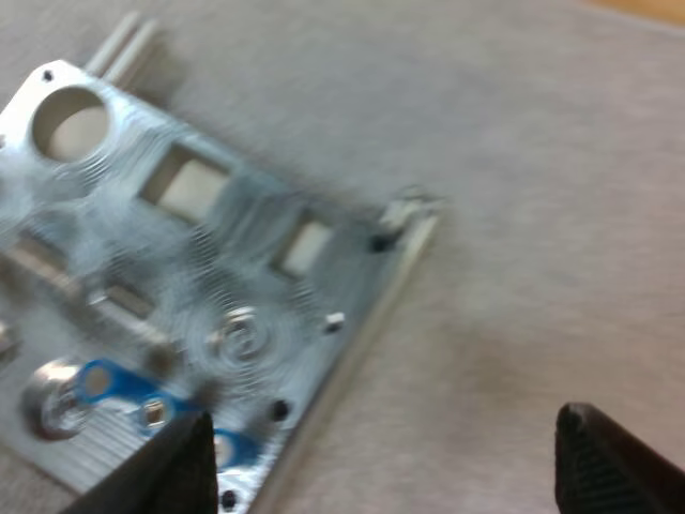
Of the point at 229,97 and the point at 75,473, which sits deeper in the scene?

The point at 229,97 is further away.

Looking at this photo, what's the depth of the point at 119,193? Measure in mm.

Depth: 359 mm.

Distance of the point at 429,454 from the lens? Measure in mm.

It's about 362 mm away.

Tell me how far into the scene the point at 642,414 sits, measured from the camera. Measure in mm.

The point at 642,414 sits about 361 mm away.

